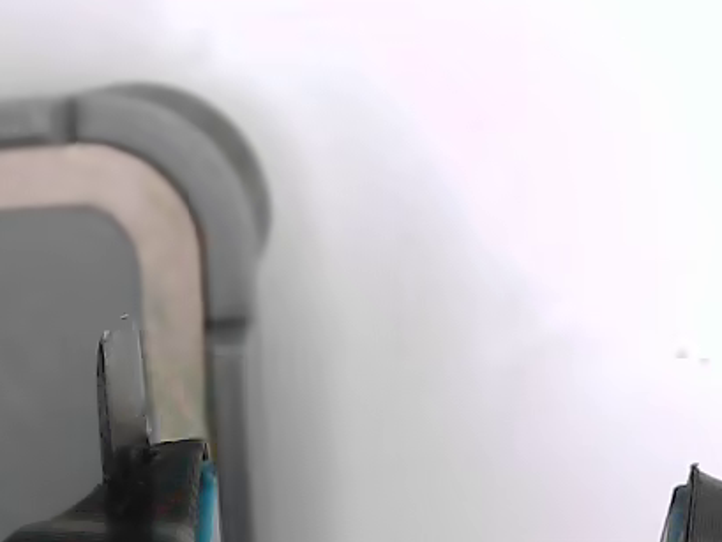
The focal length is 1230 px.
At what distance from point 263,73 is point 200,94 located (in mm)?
15

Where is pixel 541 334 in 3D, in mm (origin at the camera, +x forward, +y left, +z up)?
(281, -42, -15)

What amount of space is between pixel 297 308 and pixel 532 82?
74 mm

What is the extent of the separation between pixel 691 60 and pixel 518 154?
4.6cm

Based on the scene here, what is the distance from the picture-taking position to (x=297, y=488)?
0.950 ft

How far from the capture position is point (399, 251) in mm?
276

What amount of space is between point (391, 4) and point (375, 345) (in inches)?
3.06

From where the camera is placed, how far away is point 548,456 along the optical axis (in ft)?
0.947

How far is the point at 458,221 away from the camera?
0.275m

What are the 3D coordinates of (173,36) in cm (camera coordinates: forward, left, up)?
(26.4, 4.1, 5.2)

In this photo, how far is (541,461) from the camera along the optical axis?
0.289 m

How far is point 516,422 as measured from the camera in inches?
11.28

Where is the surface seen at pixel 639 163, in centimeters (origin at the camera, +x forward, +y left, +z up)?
(27.2, -6.4, 2.4)

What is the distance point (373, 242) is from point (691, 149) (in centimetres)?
7.7

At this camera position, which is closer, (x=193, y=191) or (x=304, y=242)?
(x=193, y=191)

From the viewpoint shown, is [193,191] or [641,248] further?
[641,248]

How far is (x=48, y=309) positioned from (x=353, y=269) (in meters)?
0.079

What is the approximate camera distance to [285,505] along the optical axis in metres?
0.291

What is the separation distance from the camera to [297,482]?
11.39 inches

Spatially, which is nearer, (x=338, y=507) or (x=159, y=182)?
(x=159, y=182)

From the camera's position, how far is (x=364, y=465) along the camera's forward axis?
11.35 inches
